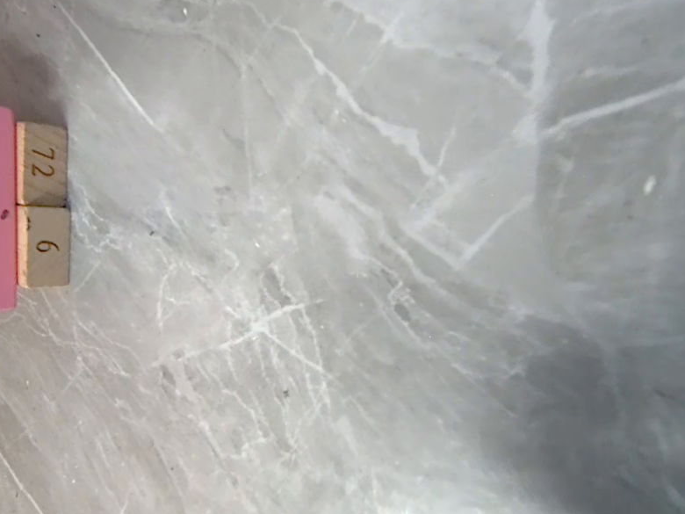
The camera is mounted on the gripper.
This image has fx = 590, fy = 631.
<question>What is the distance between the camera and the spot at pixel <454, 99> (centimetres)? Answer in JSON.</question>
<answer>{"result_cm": 12.0}</answer>
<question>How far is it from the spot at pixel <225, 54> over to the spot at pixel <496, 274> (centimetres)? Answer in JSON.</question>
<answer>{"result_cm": 9.2}</answer>
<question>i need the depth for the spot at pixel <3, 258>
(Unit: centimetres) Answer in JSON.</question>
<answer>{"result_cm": 19.3}</answer>
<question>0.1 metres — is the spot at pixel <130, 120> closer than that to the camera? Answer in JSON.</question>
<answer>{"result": false}</answer>
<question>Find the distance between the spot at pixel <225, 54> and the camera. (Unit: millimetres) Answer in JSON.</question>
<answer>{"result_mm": 159}</answer>
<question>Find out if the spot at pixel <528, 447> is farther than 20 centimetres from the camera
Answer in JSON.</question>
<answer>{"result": false}</answer>
